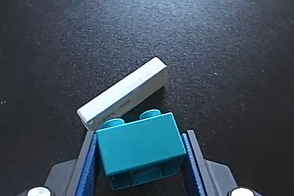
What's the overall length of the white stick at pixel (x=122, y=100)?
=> A ruler laid along the white stick at pixel (x=122, y=100) would read about 2.2 in.
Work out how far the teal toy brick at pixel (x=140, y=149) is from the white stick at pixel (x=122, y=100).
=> In the real scene, the teal toy brick at pixel (x=140, y=149) and the white stick at pixel (x=122, y=100) are separated by 2.2 in, point to point.
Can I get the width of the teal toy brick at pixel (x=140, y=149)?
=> The width of the teal toy brick at pixel (x=140, y=149) is 1.3 in.
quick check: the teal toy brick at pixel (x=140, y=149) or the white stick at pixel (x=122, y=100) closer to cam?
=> Out of the teal toy brick at pixel (x=140, y=149) and the white stick at pixel (x=122, y=100), closest to the camera is the teal toy brick.
